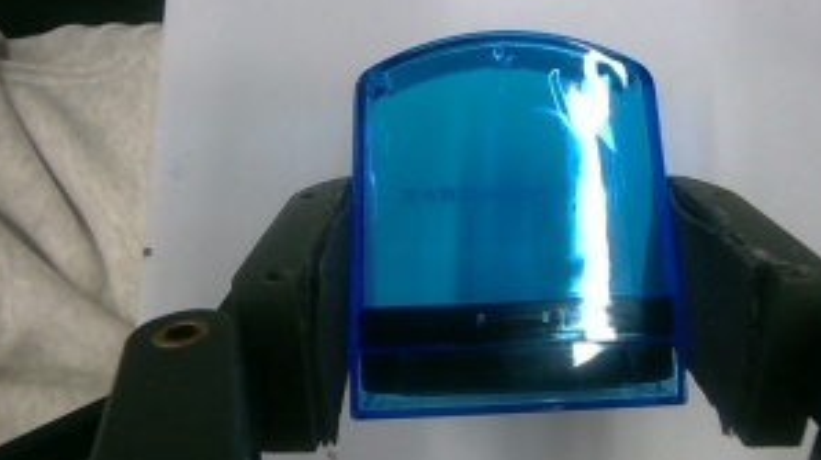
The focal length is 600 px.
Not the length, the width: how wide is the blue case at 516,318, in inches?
2 inches.
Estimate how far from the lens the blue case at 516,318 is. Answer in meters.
0.09 meters.
